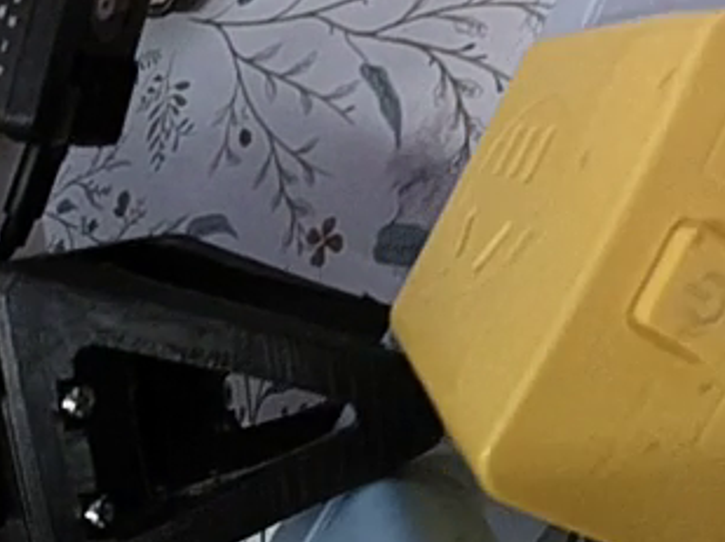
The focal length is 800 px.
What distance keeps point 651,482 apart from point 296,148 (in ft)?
0.613

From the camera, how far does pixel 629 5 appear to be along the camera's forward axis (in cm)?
12.9

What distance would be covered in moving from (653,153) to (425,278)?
5.4 cm

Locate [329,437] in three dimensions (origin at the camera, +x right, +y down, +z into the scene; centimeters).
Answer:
(-0.5, 2.8, 13.4)

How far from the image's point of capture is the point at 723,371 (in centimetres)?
8.7

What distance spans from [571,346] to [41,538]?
0.327 feet

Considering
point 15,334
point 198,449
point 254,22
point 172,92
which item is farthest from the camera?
point 172,92

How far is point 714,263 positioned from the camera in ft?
0.274

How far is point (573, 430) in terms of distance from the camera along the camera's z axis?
0.087 meters

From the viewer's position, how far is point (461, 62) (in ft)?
0.708

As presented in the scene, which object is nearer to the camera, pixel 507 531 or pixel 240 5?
pixel 507 531

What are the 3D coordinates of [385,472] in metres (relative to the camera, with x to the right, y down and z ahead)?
(0.004, 0.034, 0.135)

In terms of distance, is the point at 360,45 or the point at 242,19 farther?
the point at 242,19

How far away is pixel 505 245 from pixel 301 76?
173 millimetres

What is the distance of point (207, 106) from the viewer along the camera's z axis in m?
0.298

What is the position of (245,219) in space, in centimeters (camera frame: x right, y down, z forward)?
(-3.9, -1.7, 26.5)

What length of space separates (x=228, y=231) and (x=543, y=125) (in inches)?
6.87

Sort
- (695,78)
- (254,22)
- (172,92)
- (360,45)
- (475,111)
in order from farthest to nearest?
(172,92)
(254,22)
(360,45)
(475,111)
(695,78)

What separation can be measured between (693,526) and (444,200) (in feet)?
0.425

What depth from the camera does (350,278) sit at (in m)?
0.225

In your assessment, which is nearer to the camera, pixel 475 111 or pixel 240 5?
pixel 475 111

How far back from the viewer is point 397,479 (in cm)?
13.6

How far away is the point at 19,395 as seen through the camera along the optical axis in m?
0.127
